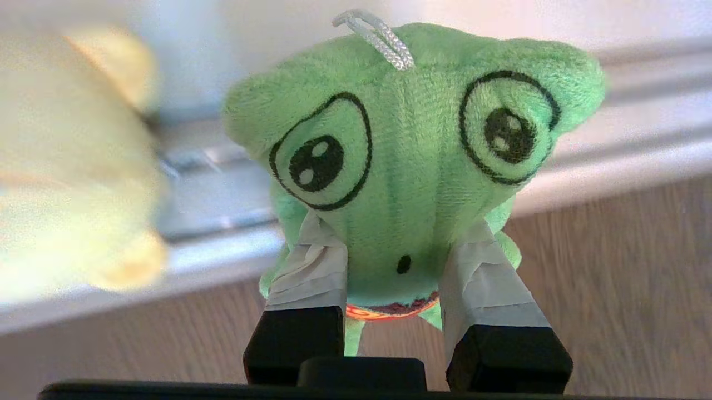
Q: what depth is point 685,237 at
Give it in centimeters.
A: 39.4
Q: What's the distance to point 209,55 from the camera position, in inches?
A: 8.2
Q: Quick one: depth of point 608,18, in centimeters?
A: 28.1
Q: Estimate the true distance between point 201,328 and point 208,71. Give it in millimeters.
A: 183
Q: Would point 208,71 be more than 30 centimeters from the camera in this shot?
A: nope
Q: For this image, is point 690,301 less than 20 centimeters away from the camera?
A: nope
